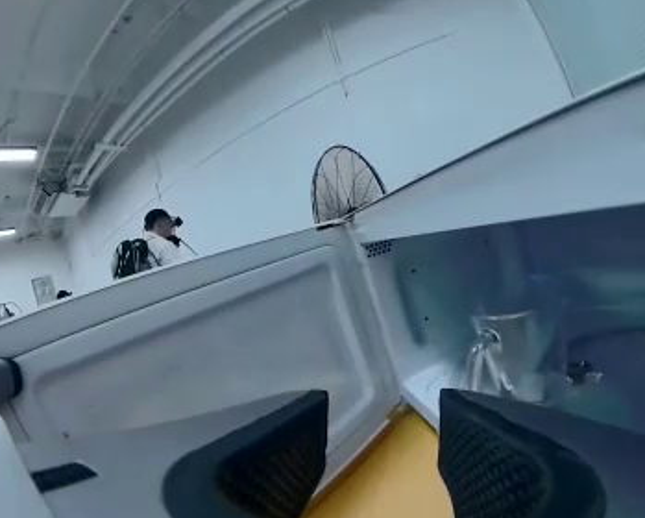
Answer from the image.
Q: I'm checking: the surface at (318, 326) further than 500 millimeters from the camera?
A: Nope
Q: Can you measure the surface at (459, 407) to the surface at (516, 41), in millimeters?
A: 2173 millimeters
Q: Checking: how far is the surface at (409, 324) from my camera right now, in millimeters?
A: 323 millimeters
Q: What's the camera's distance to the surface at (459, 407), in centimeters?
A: 7.9 centimeters
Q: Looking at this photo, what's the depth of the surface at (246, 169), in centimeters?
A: 246.5 centimeters
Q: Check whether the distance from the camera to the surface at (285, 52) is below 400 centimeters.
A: Yep
